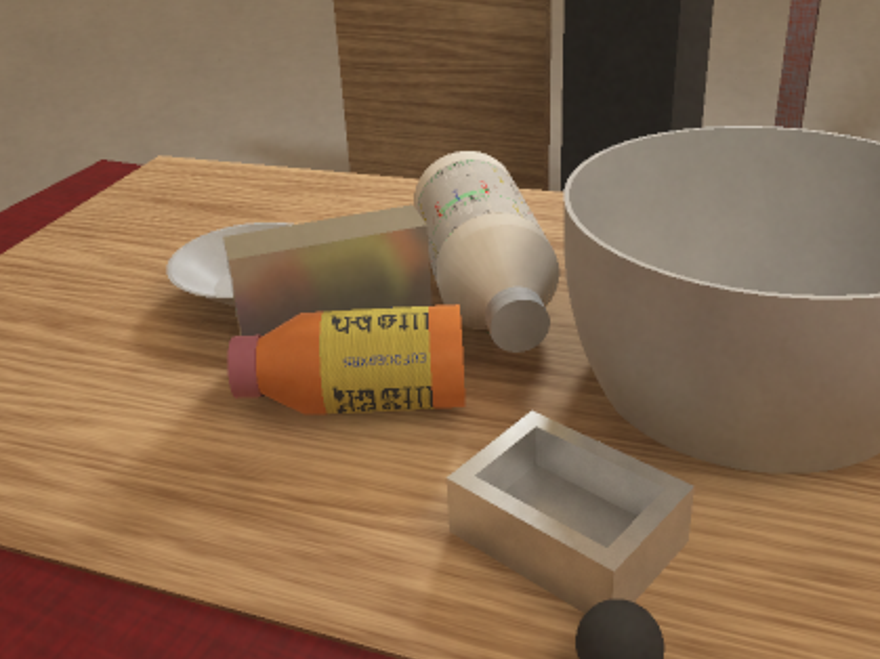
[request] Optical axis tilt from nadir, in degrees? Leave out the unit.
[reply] 58
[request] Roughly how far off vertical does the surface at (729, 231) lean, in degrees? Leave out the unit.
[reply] 13
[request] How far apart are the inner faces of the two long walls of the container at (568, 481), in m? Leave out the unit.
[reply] 0.040
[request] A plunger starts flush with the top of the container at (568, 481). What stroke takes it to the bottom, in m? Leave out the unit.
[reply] 0.021
